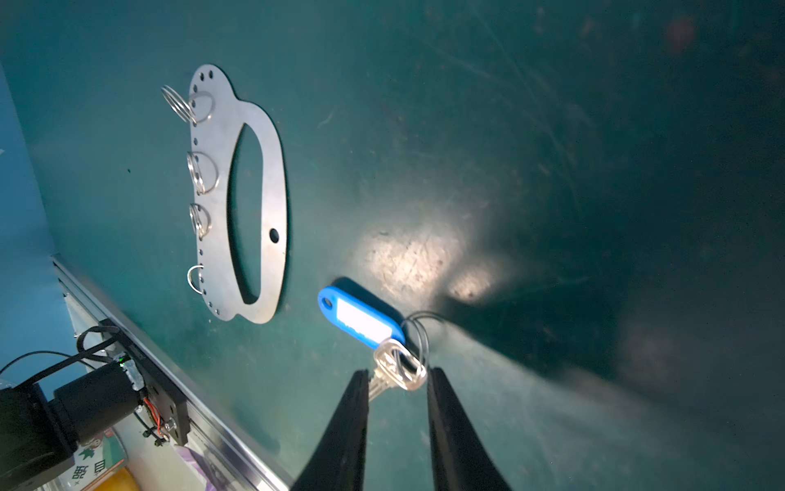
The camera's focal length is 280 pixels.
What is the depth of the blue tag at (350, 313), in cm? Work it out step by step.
True size ≈ 4.1 cm
Edge pixels: (319, 293), (388, 337)
Apparent size = √((388 - 319)² + (337 - 293)²) = 82 px
Distance = focal length · true size / apparent size = 280 · 4.1 / 82 = 14.0 cm
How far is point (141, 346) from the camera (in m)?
0.328
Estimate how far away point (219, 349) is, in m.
0.224
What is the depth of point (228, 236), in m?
0.173
